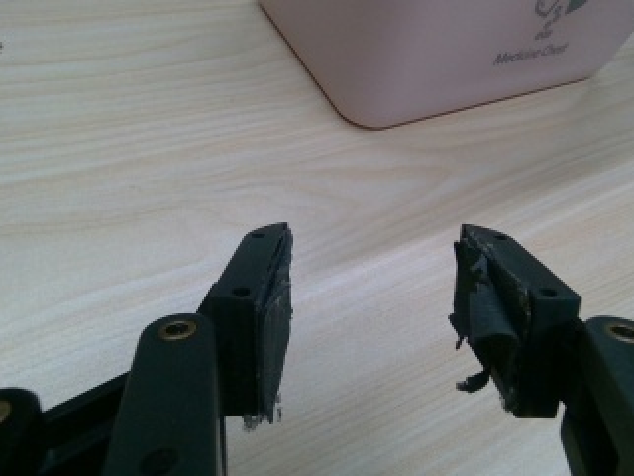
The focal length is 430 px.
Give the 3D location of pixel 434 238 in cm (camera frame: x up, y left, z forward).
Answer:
(0.0, -5.3, 19.2)

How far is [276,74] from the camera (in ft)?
0.794

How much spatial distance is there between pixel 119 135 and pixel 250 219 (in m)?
0.076

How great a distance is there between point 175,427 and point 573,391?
6.3 centimetres

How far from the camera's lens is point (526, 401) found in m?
0.077

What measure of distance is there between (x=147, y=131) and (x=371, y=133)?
11.0 cm

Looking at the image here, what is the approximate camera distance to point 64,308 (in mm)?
154

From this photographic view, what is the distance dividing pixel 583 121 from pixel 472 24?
12.3 centimetres

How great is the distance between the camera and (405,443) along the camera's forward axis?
0.467 ft

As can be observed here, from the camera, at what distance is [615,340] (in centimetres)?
6.4

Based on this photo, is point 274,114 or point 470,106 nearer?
point 274,114

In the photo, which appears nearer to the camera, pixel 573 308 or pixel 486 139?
pixel 573 308

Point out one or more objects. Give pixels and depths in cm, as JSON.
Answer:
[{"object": "pink box", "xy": [458, 50], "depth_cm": 19.8}]

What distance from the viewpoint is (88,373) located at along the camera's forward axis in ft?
0.470

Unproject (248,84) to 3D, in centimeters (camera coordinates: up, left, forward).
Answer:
(8.3, 3.7, 23.4)

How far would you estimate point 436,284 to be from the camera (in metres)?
0.179

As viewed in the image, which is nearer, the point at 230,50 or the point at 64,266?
the point at 64,266

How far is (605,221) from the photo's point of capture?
0.213 m
